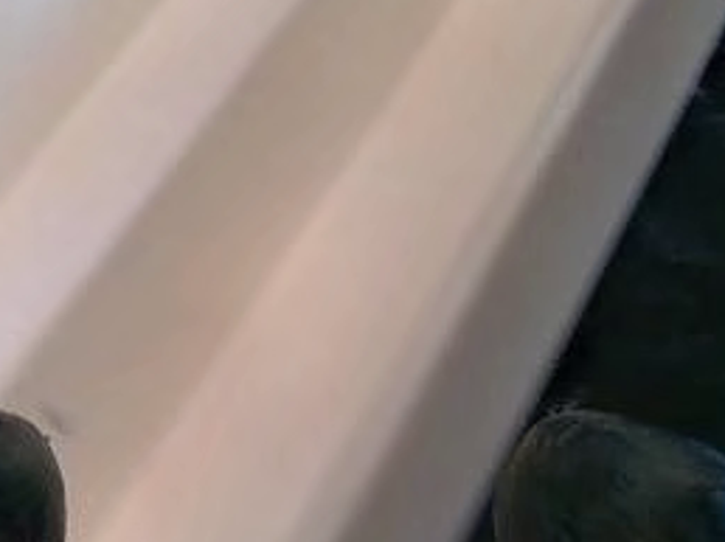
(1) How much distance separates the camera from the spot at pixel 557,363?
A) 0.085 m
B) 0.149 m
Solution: B) 0.149 m
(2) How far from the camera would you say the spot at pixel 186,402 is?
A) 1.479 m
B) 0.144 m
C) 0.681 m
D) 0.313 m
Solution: B) 0.144 m
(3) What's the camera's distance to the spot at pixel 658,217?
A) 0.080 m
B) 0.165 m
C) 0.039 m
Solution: B) 0.165 m
